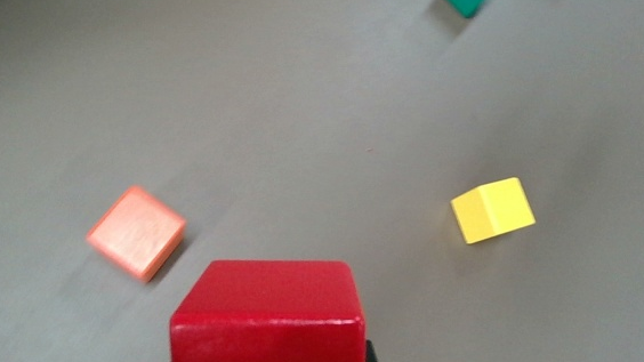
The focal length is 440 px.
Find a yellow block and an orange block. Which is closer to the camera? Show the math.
Yellow block: pixel (496, 208), depth ≈ 42.3 cm
Orange block: pixel (139, 231), depth ≈ 32.6 cm
Comparison: 32.6 < 42.3
Closer to the camera: orange block
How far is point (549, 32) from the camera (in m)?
0.599
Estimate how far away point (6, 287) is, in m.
0.330
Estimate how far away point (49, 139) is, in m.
0.372
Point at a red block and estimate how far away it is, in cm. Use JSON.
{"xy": [267, 334], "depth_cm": 11.2}
